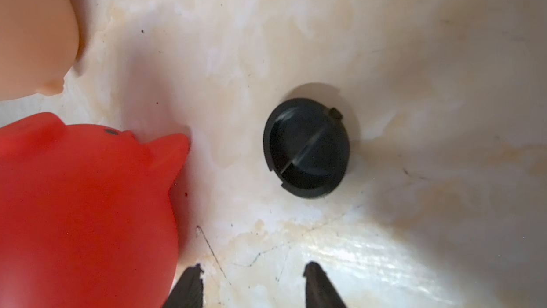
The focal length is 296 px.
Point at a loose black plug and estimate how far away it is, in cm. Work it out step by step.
Position in the image: (307, 148)
Endpoints: (306, 98), (306, 198)
Size in the image = 198 - 98 = 100 px
True size ≈ 3.7 cm
Depth = focal length * true size / size in the image = 296 * 3.7 / 100 = 11.0 cm
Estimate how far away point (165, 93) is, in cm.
18.3
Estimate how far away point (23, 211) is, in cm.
11.2
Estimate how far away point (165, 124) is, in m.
0.19
